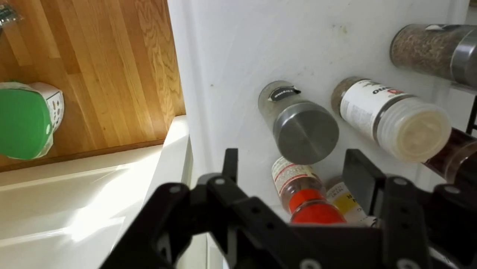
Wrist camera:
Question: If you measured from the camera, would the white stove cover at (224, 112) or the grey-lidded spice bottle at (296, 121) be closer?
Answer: The grey-lidded spice bottle is closer.

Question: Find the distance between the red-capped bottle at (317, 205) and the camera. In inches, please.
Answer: The depth is 9 in.

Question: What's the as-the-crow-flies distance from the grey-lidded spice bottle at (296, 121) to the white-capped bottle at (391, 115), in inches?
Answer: They're about 3 in apart.

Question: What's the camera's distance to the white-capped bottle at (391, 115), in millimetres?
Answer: That's 196 mm.

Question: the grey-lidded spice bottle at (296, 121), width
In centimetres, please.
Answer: About 4 cm.

